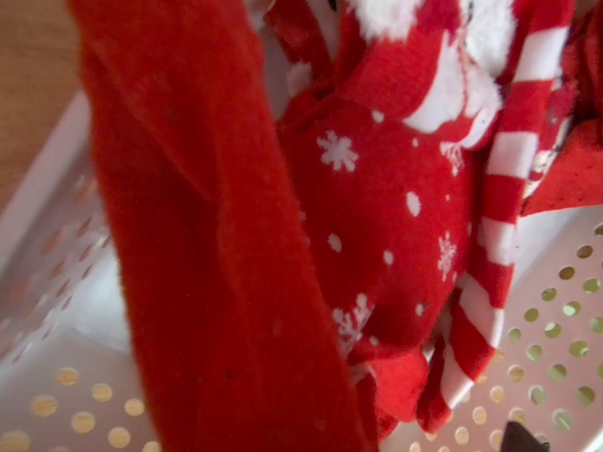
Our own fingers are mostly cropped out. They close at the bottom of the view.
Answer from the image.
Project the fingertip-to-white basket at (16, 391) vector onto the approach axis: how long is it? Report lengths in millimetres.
about 25 millimeters
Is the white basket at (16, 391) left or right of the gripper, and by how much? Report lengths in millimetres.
123 millimeters left
